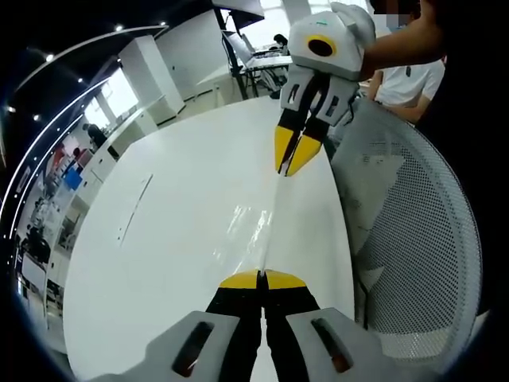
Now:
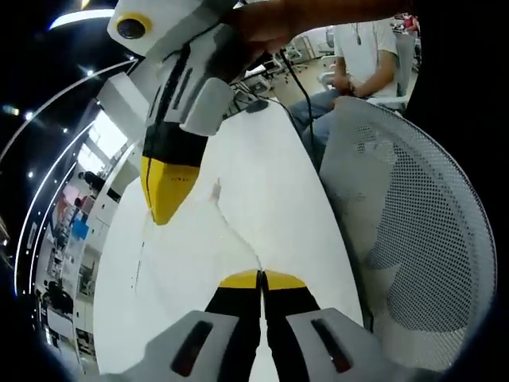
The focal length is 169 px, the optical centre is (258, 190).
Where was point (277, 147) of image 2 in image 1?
hidden
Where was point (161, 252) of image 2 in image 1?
[156, 209]
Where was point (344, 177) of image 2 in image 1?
[353, 171]
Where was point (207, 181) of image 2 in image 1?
[219, 150]
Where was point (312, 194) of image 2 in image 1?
[321, 180]
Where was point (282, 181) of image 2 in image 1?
hidden
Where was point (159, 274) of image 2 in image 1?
[150, 230]
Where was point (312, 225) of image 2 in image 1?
[317, 206]
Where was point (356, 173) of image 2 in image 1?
[365, 168]
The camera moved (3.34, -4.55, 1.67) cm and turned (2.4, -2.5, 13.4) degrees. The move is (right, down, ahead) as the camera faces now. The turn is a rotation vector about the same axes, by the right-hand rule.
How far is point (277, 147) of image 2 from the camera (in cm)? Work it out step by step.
In image 1: hidden, so can't triangulate
Depth by eye ≈ 44.0 cm
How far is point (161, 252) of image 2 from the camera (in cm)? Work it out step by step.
In image 1: (156, 209)
Lens distortion: too large to triangulate
Depth by eye ≈ 40.0 cm
